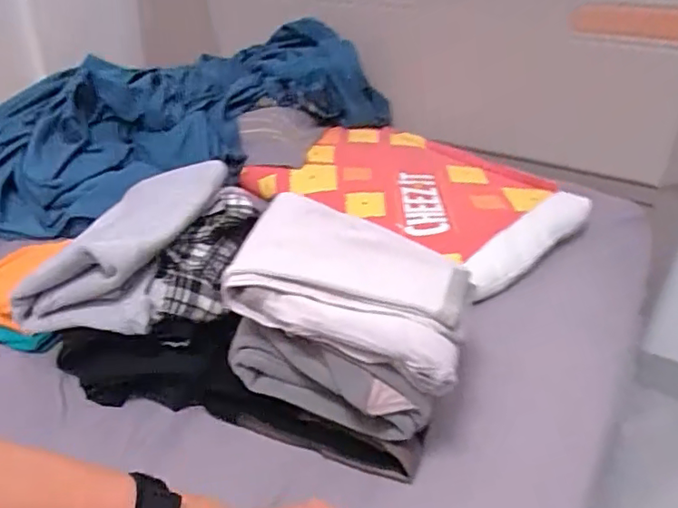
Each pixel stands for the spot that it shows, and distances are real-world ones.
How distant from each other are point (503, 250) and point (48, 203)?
2.492 ft

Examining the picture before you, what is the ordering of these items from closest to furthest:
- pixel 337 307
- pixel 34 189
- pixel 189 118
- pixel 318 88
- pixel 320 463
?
1. pixel 337 307
2. pixel 320 463
3. pixel 34 189
4. pixel 189 118
5. pixel 318 88

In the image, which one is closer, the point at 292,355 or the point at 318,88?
the point at 292,355

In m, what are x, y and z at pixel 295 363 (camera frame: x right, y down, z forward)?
(-0.044, 0.109, 0.551)

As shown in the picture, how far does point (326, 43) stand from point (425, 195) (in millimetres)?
485

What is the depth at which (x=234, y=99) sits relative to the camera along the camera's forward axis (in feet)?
3.854

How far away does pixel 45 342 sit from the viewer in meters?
0.682

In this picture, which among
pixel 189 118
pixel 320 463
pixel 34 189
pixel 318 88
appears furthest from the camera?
pixel 318 88

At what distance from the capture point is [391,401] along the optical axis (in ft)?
1.695

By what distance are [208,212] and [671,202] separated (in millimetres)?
928

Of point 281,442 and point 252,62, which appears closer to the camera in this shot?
point 281,442

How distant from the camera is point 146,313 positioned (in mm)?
570

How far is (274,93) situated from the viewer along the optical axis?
118.1 cm

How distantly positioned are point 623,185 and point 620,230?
0.163 metres

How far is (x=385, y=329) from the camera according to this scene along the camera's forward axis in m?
0.503

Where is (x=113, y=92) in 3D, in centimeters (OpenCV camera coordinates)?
(-43.4, -31.1, 105.4)

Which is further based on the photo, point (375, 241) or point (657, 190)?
point (657, 190)

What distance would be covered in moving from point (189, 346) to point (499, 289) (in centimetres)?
46.8

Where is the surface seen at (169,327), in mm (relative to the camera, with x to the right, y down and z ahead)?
(-180, 79, 583)

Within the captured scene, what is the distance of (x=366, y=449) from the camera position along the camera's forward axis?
0.569m

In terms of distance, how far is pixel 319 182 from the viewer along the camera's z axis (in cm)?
104.6

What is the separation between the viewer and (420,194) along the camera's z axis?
97.7 cm

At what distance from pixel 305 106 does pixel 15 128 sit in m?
0.578
